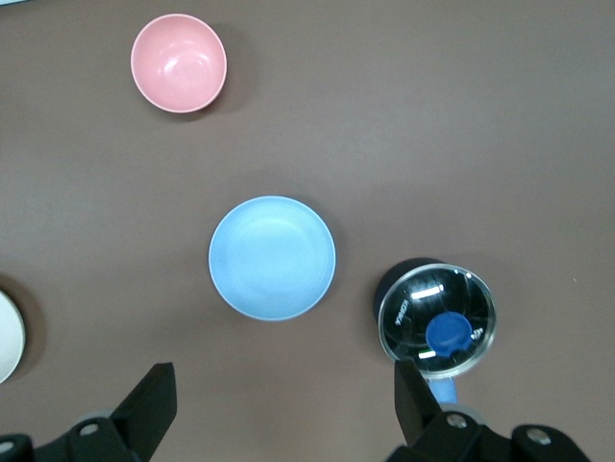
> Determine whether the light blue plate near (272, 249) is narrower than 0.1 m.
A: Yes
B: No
B
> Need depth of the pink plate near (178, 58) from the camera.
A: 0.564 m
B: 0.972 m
A
